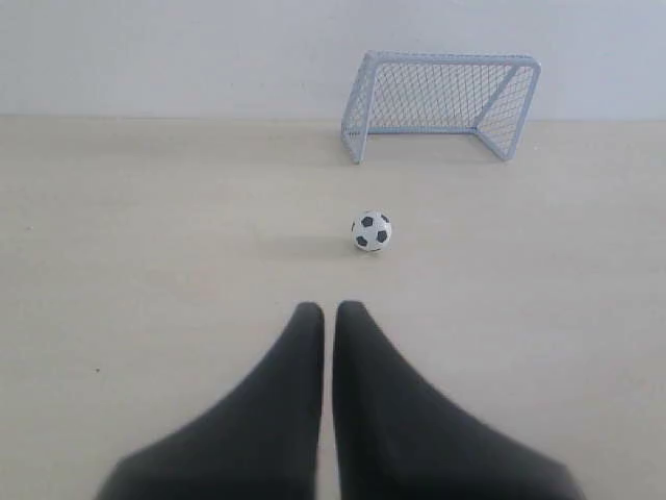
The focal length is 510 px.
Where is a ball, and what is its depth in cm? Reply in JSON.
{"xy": [372, 231], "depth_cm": 43.2}
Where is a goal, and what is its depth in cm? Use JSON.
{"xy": [442, 101], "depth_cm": 68.3}
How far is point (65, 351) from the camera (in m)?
0.334
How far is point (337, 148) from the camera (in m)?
0.630
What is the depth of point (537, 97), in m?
0.743
